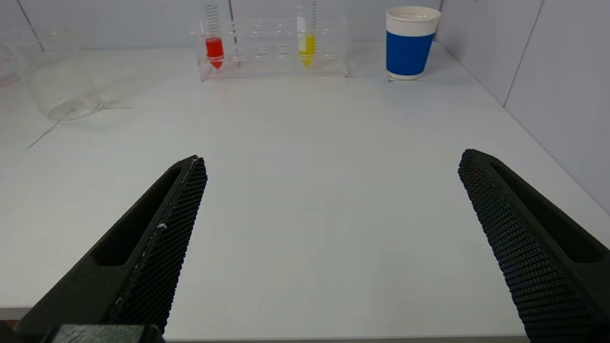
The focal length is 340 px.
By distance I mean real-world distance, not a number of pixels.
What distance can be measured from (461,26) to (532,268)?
58.0 cm

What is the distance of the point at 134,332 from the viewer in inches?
2.34

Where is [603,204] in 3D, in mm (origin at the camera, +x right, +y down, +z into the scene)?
(263, 29, 292)

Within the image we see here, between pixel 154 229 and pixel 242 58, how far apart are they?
0.528 m

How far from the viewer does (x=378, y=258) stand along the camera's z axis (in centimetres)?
25.8

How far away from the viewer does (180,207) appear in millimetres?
99

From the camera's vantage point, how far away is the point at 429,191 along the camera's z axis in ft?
1.043

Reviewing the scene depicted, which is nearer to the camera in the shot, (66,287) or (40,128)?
(66,287)

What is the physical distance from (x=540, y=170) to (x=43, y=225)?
47.6cm

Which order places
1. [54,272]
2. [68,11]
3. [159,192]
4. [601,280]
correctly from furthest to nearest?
[68,11]
[54,272]
[159,192]
[601,280]

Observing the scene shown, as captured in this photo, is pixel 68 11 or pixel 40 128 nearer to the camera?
pixel 40 128

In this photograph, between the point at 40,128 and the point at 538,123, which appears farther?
the point at 40,128

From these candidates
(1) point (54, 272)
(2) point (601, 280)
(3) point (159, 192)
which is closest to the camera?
(2) point (601, 280)

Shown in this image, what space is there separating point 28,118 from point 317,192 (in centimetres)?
42.4

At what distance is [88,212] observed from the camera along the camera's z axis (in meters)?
0.310

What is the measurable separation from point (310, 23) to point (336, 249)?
1.197 feet

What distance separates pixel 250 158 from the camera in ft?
1.211

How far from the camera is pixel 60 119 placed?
0.450 m

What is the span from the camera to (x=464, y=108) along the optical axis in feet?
1.456

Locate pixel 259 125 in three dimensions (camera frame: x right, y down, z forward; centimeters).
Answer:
(-5.7, -5.8, 42.6)

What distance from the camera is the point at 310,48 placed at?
0.522 meters

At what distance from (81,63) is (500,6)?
55.3cm

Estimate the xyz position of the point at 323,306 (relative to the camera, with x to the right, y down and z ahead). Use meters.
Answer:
(0.013, 0.092, 0.227)
